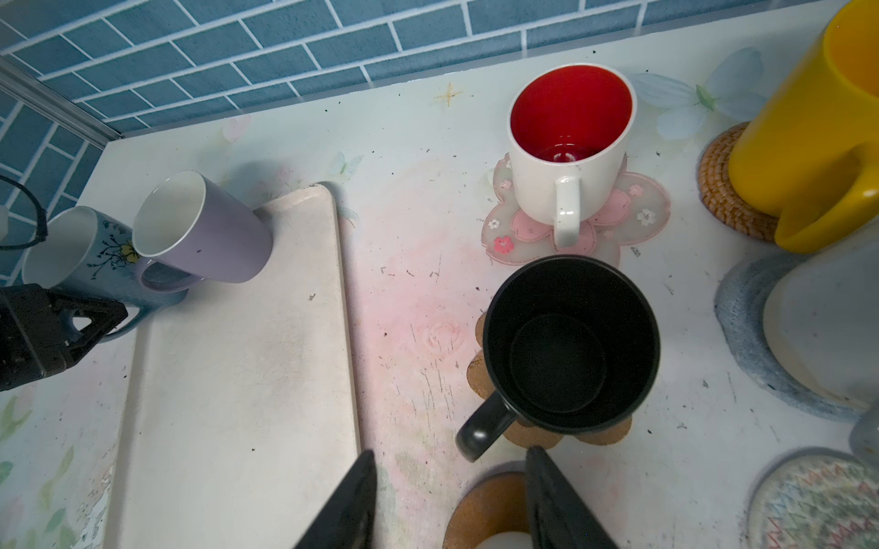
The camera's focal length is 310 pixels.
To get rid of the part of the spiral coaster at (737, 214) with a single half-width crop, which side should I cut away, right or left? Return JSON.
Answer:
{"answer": "right"}
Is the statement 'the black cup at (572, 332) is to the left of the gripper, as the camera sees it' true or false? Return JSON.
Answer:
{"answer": "false"}
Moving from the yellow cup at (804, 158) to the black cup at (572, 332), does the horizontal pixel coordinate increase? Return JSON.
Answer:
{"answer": "no"}
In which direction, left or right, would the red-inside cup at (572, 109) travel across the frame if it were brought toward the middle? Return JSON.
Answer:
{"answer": "left"}
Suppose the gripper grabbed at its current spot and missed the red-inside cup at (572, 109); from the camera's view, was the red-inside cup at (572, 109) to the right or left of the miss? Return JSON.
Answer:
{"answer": "right"}
